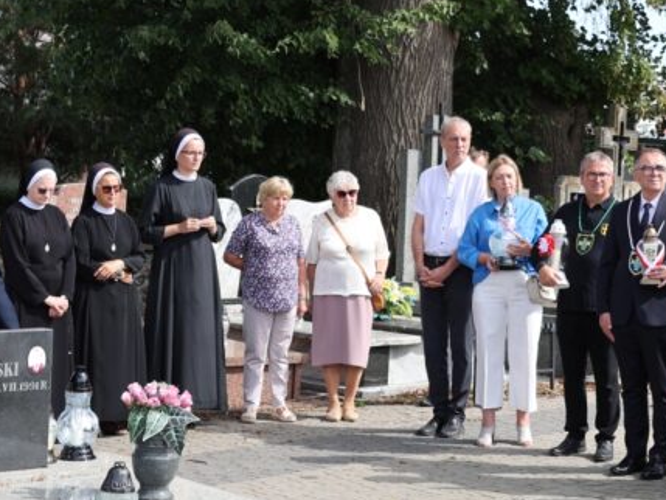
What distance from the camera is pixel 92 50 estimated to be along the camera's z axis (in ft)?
63.8

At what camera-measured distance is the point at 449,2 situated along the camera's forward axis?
59.3 feet

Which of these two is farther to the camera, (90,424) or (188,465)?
(188,465)

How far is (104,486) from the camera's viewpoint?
5762 mm

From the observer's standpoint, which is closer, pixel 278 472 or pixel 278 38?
pixel 278 472

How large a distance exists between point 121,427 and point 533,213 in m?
3.20

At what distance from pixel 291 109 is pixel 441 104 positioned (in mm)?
1808

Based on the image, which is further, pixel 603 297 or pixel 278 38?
pixel 278 38

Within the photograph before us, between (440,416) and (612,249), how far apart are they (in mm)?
2016

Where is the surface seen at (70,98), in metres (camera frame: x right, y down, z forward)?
(-3.23, -1.88, 20.30)

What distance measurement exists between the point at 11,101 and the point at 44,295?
932 inches

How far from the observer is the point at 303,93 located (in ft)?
60.8

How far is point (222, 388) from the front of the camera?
11.7m

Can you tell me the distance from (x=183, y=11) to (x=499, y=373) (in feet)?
29.5

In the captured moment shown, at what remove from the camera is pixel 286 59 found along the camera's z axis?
1880 centimetres

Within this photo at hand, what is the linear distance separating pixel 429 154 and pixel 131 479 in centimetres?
1207

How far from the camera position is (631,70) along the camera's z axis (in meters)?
21.5

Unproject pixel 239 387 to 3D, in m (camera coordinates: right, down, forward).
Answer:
(-0.79, 1.17, 13.93)

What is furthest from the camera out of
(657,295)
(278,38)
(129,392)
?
(278,38)

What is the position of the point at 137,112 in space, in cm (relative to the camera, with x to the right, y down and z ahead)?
(-238, -169, 2001)

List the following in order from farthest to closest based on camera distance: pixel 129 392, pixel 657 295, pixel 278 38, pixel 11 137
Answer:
pixel 11 137 > pixel 278 38 > pixel 657 295 > pixel 129 392

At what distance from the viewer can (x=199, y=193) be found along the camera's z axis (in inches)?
449

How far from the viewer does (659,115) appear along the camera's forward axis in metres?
23.4
